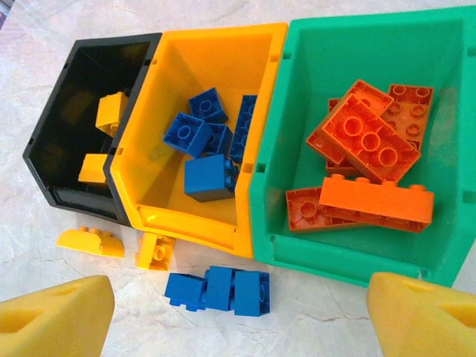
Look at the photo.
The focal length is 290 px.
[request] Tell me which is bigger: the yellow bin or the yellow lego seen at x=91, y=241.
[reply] The yellow bin
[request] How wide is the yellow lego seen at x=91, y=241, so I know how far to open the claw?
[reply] 24 millimetres
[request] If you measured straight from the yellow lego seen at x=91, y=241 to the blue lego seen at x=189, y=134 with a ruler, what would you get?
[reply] 142 millimetres
